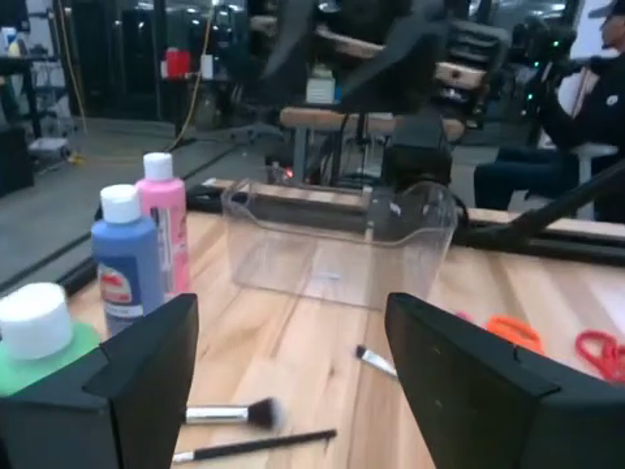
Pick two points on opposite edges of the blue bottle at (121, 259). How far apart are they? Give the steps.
True span ≈ 4.5 cm
Endpoints: (96, 262), (157, 255)
Span in pixels = √((157 - 96)² + (262 - 255)²) = 61 px
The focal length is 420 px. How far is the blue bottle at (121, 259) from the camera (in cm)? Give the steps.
Depth = focal length · true span / span in pixels = 420 · 4.5 / 61 = 31.0 cm
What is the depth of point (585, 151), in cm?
169.4
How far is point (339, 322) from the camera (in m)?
0.44
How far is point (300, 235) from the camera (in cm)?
45.7
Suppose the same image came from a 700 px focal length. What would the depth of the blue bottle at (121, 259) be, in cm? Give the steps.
Depth = focal length · true span / span in pixels = 700 · 4.5 / 61 = 51.6 cm
